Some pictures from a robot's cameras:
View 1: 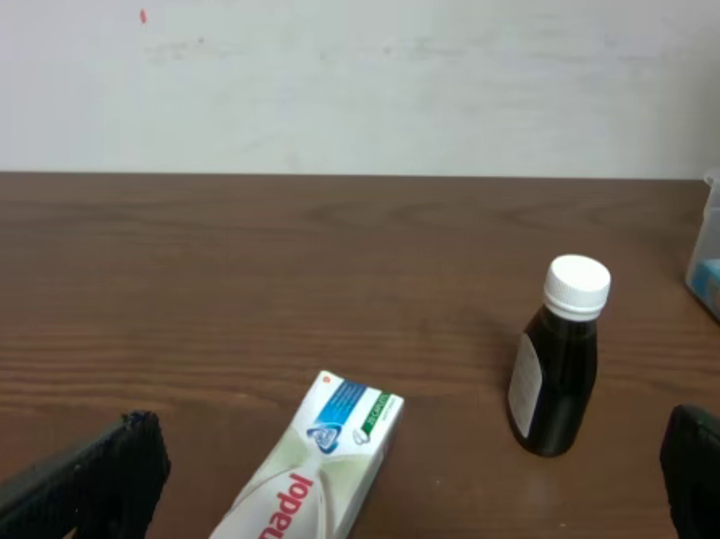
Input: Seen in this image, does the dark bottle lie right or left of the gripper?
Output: right
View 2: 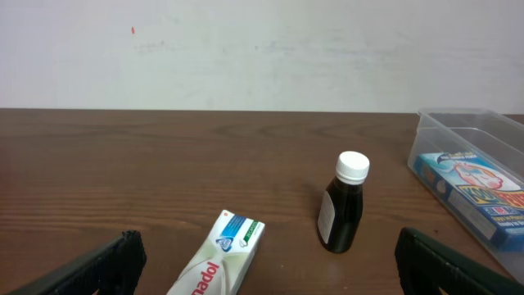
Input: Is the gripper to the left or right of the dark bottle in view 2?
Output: left
